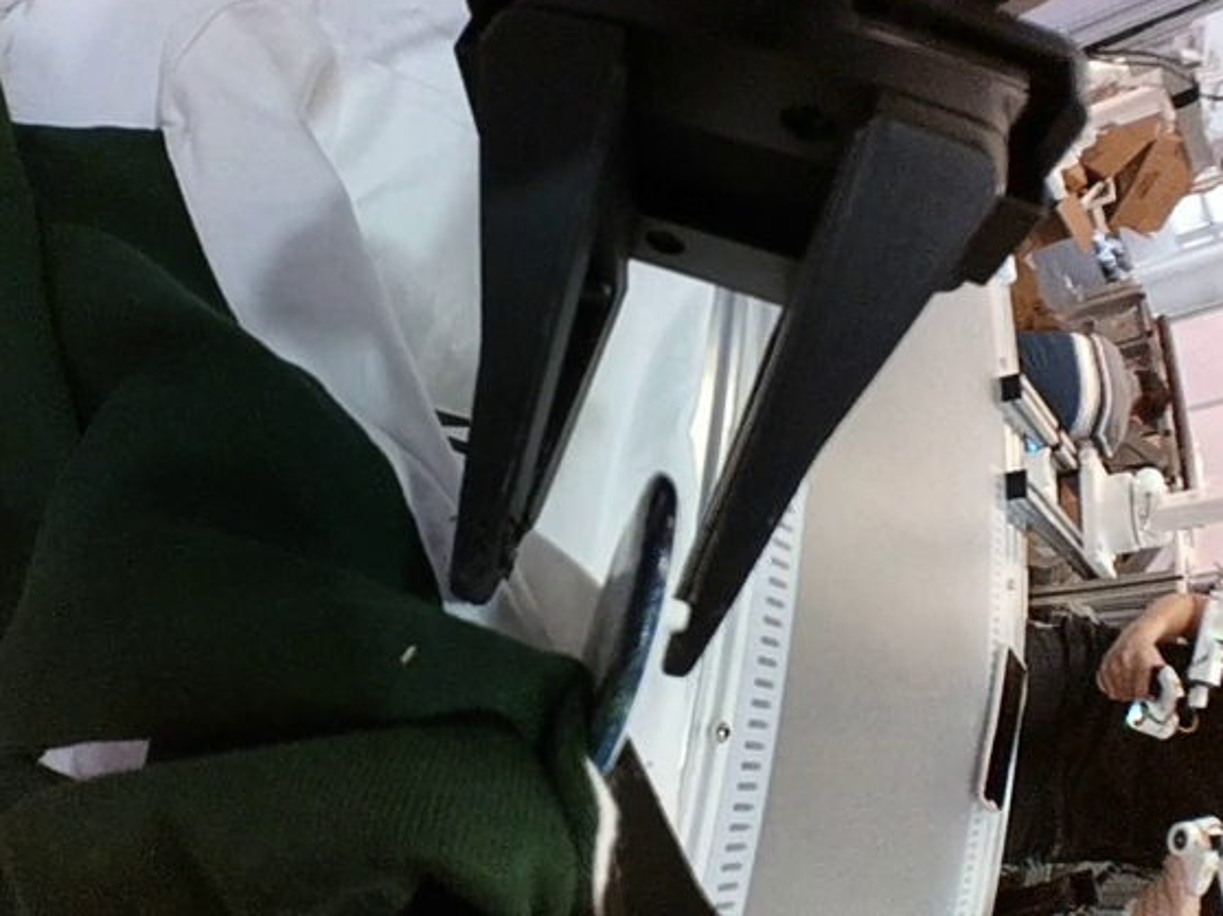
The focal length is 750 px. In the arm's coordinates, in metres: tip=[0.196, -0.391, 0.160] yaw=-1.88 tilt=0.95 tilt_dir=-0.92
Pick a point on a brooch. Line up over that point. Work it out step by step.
Brooch: pixel (636, 575)
Spot straight below the gripper: (251, 663)
Error right in the picture ≈ 0.003 m
Error up in the picture ≈ 0.026 m
Picture right, in the arm's axes = (cos(yaw), sin(yaw)) = (cos(-1.88), sin(-1.88)) = (-0.304, -0.953)
Picture up, in the arm's axes = (-sin(yaw), cos(yaw)) = (0.953, -0.304)
Move = error right × picture right + error up × picture up = 0.003 × (-0.304, -0.953) + 0.026 × (0.953, -0.304) = (0.024, -0.011) m
Goal = tip + move = (0.196, -0.391) + (0.024, -0.011) = (0.220, -0.402) m
Length of the move = √(0.024² + (-0.011)²) = 0.026 m
Lined up to begin with (within 0.02 m)? 0.026 ≥ 0.02, so no
